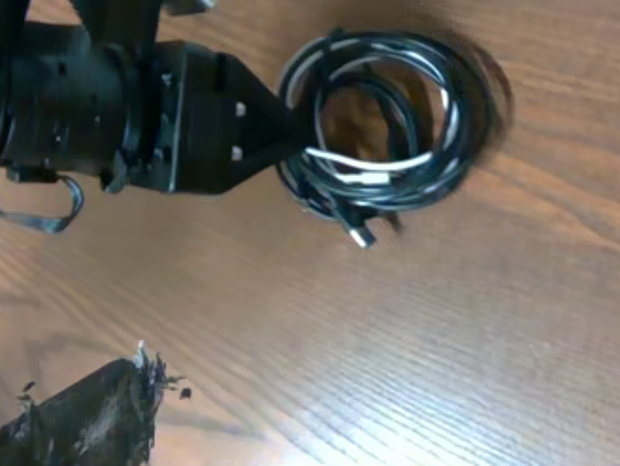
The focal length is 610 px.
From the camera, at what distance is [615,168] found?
0.315m

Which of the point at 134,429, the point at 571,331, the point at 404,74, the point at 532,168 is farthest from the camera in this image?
the point at 404,74

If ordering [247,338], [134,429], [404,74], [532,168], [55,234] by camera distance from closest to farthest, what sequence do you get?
[134,429] → [532,168] → [404,74] → [247,338] → [55,234]

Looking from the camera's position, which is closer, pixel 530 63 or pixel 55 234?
pixel 530 63

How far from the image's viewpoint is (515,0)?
0.359 meters

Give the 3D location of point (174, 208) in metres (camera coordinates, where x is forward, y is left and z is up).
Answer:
(0.465, 0.097, 0.019)

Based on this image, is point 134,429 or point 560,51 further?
point 560,51

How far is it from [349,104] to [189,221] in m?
0.145

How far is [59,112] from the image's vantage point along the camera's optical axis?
25.1 cm

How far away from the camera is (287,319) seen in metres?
0.403

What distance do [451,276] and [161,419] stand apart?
8.82 inches

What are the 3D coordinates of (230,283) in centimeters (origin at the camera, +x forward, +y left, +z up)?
(42.9, 5.2, -3.4)

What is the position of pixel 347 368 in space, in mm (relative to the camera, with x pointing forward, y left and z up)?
(376, -24, -82)

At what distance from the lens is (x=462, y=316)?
346 millimetres

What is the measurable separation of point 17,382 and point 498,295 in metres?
0.379

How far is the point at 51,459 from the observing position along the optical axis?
79mm

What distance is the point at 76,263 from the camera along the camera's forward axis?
0.503 m

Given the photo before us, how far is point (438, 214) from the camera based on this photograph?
1.189 ft

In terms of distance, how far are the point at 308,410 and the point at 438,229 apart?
0.136 meters

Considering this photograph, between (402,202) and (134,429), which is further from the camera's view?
(402,202)

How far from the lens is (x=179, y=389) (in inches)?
17.12

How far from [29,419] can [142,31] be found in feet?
0.737

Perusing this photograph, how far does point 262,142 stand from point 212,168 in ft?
0.157
